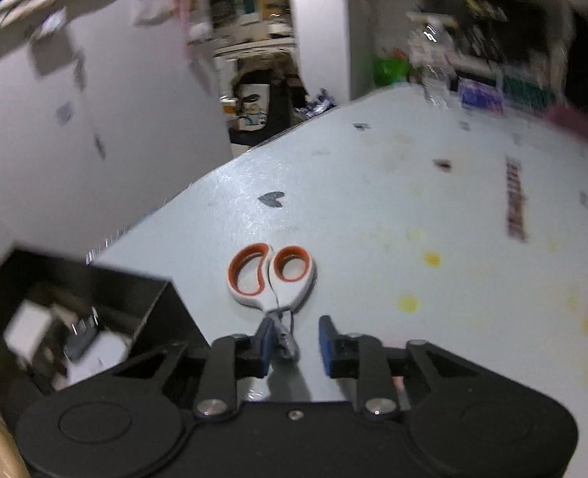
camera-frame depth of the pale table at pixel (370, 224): 240mm
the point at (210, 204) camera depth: 288mm
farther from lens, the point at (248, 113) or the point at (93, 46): the point at (248, 113)
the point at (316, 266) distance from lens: 207mm
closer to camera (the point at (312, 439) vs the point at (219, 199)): the point at (312, 439)
